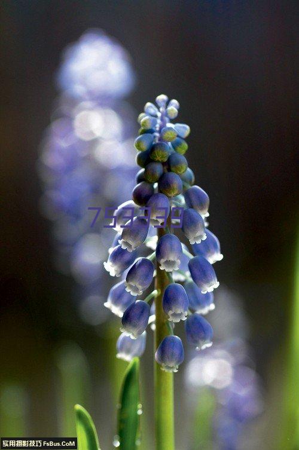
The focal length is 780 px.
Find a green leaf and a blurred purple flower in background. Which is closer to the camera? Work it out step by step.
Green leaf: pixel (128, 407), depth ≈ 11.8 cm
Blurred purple flower in background: pixel (88, 156), depth ≈ 18.3 cm
Depths: 11.8 < 18.3
Answer: green leaf
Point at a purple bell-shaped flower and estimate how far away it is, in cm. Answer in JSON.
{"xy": [170, 354], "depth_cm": 11.2}
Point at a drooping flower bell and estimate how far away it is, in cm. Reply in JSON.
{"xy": [139, 276], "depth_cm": 11.4}
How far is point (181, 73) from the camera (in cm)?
24.8
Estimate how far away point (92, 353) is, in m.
0.204
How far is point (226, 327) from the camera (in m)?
0.190
